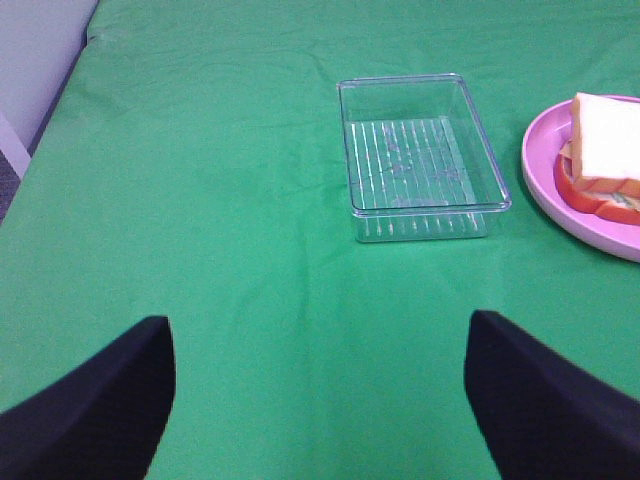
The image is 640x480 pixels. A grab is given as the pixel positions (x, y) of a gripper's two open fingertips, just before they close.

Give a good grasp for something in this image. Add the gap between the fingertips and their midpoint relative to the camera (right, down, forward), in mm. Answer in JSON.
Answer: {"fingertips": [[453, 170], [508, 172]], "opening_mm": 52, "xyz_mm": [157, -45, 477]}

